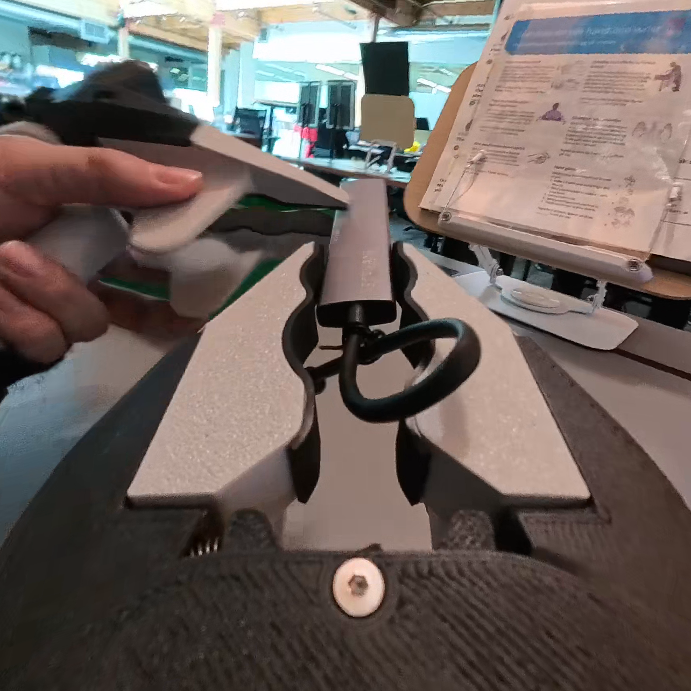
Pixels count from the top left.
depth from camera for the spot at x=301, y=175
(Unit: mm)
160 millimetres

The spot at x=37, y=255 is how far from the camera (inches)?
6.1 inches

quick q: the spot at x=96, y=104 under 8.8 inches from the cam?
yes

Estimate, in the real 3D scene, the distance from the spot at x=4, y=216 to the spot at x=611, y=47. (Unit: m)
0.567 metres

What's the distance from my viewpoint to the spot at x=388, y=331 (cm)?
42.2 centimetres

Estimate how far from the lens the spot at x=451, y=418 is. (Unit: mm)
77 millimetres

